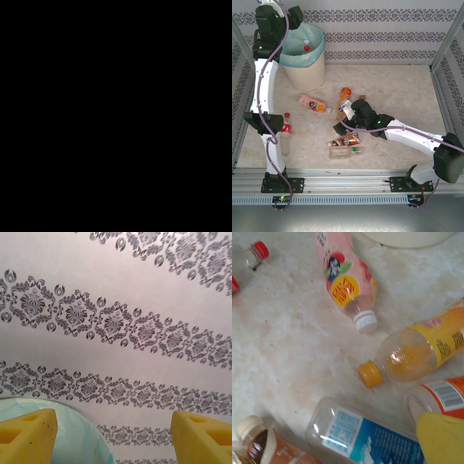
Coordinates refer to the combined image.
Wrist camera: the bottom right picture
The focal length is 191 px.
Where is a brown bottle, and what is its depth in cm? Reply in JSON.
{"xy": [264, 447], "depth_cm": 20.0}
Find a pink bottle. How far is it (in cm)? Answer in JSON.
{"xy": [346, 280], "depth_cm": 25.6}
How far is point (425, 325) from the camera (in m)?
0.22
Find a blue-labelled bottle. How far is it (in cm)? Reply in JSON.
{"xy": [365, 435], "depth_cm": 18.0}
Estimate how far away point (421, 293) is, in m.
0.31
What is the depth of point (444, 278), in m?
0.32
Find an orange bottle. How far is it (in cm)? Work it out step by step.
Location: (428, 345)
Edge pixels: (413, 324), (436, 369)
Size in pixels = √((436 - 413)² + (369 - 324)²) = 51 px
Physical size ≈ 5.9 cm
Depth = focal length · physical size / size in pixels = 191 · 5.9 / 51 = 22.1 cm
